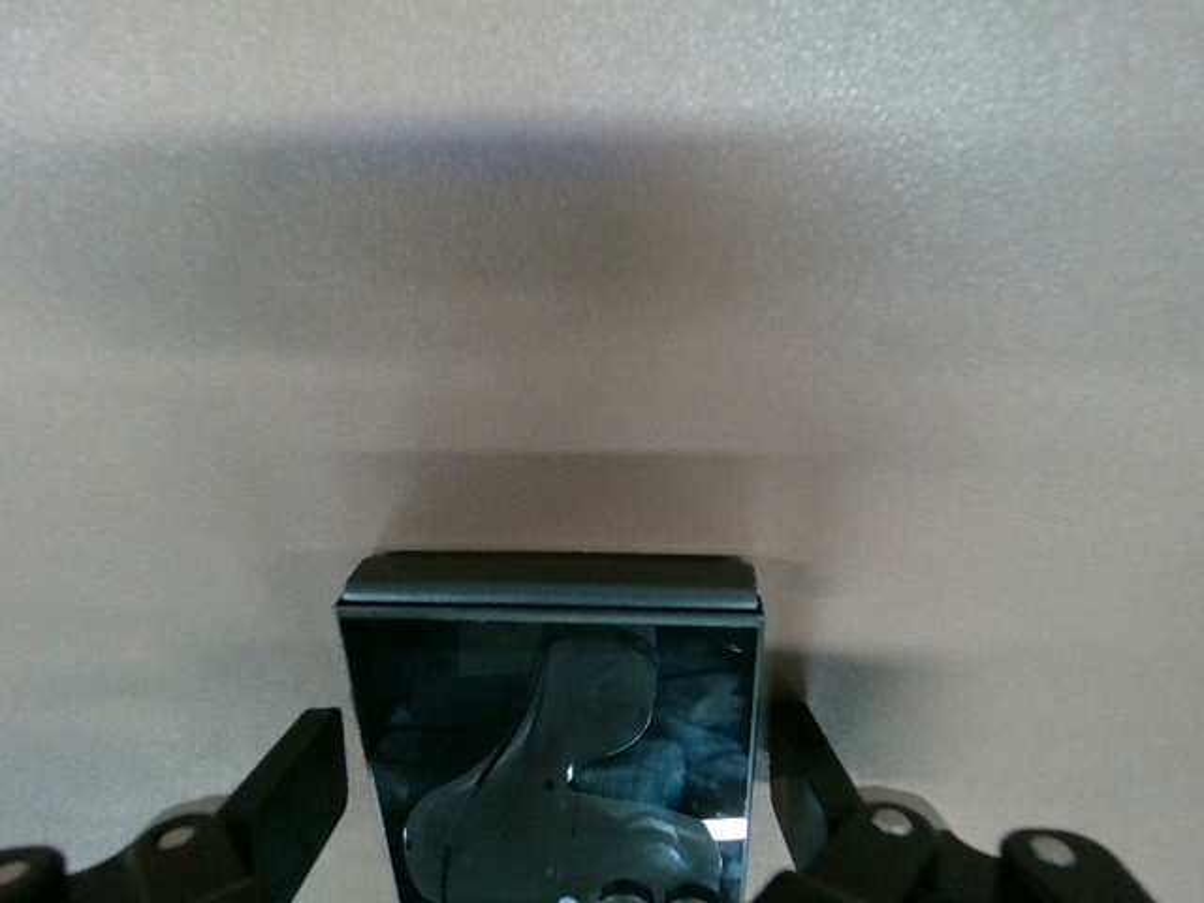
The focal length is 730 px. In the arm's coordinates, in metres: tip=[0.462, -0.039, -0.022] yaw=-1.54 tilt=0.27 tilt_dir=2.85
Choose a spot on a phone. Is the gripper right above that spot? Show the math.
Phone: at (550, 725)
Going straight down, the gripper lands at: (558, 719)
Offset right in the picture: about 0.004 m
Offset up in the picture: about 0.024 m
Picture right, in the arm's axes = (cos(yaw), sin(yaw)) = (cos(-1.54), sin(-1.54)) = (0.031, -1.000)
Picture up, in the arm's axes = (-sin(yaw), cos(yaw)) = (1.000, 0.031)
Move = offset right * picture right + offset up * picture up = 0.004 * (0.031, -1.000) + 0.024 * (1.000, 0.031) = (0.024, -0.003) m
Target = tip + move = (0.462, -0.039) + (0.024, -0.003) = (0.486, -0.042) m
Distance to move = sqrt(0.024^2 + (-0.003)^2) = 0.024 m
Lined up (within 0.02 m)? 0.024 >= 0.02, so no
